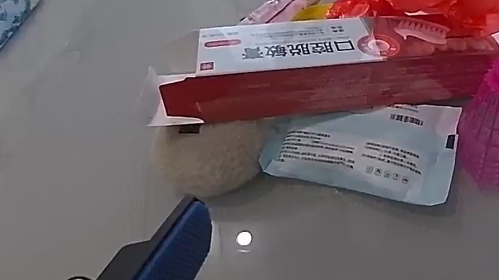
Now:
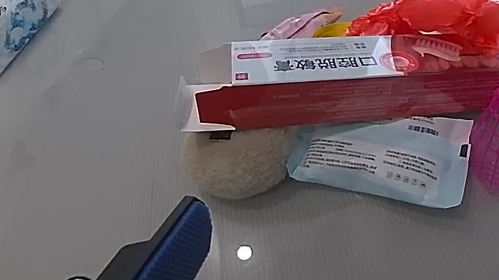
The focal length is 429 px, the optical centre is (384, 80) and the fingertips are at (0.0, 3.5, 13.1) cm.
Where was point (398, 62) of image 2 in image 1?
[378, 46]
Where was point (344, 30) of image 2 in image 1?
[324, 12]
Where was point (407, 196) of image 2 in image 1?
[389, 192]
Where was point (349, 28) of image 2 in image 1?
[330, 10]
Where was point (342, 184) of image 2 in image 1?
[319, 179]
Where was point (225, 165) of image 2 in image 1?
[194, 161]
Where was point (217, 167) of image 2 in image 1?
[185, 164]
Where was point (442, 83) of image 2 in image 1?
[426, 68]
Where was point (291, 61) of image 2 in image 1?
[260, 48]
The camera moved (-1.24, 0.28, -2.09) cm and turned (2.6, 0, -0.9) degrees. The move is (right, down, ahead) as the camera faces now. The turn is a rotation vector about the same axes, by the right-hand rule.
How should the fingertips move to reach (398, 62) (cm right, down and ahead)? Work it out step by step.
In image 1: (378, 46)
Lens distortion: small
With the camera's turn undone = (378, 46) rotated by (-2.6, 0, 0.9) degrees = (378, 65)
Disparity in x = 378 - 398 = -20 px
Pixels from centre = 378 - 384 = -6 px
Depth = (focal length * move right - pixels from centre * move ahead) / disparity = (429 * (-1.24) - (-6) * (-2.09)) / (-20) = (-531.96 - 12.54) / (-20) = -544.5 / (-20) = 27.2 cm
Right of the camera = (x - centre x) * depth / focal length = (398 - 384) * 27.2 / 429 = 0.9 cm
Down from the camera = (y - centre y) * depth / focal length = (62 - 80) * 27.2 / 429 = -1.1 cm
From the fingertips = (right, down, depth) - fingertips = (0.9, -1.1, 27.2) - (0.0, 3.5, 13.1) = (0.9, -4.6, 14.1) cm
Between the fingers? no
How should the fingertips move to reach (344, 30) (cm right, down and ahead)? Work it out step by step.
In image 1: (324, 12)
Lens distortion: small
With the camera's turn undone = (324, 12) rotated by (-2.6, 0, 0.9) degrees = (325, 31)
Disparity in x = 325 - 344 = -19 px
Pixels from centre = 325 - 384 = -59 px
Depth = (focal length * move right - pixels from centre * move ahead) / disparity = (429 * (-1.24) - (-59) * (-2.09)) / (-19) = (-531.96 - 123.31) / (-19) = -655.27 / (-19) = 34.5 cm
Right of the camera = (x - centre x) * depth / focal length = (344 - 384) * 34.5 / 429 = -3.2 cm
Down from the camera = (y - centre y) * depth / focal length = (30 - 80) * 34.5 / 429 = -4.0 cm
From the fingertips = (right, down, depth) - fingertips = (-3.2, -4.0, 34.5) - (0.0, 3.5, 13.1) = (-3.2, -7.5, 21.4) cm
Between the fingers? no
